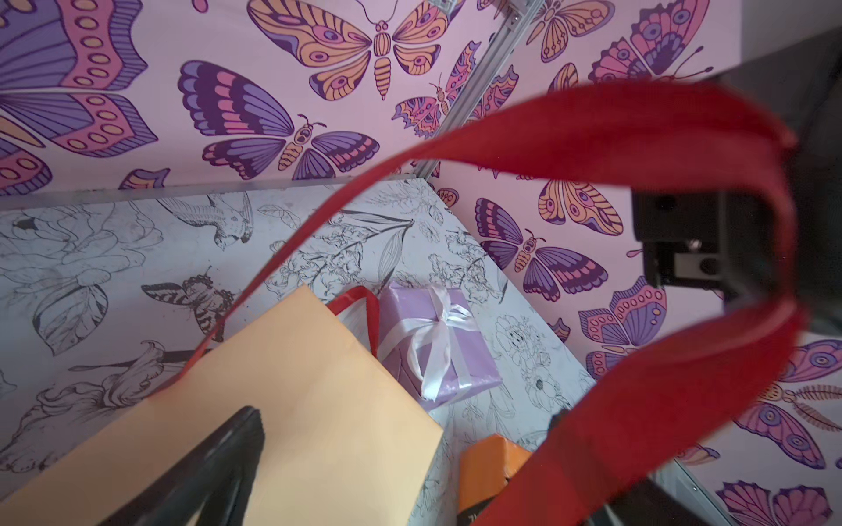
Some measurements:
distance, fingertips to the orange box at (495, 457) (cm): 28
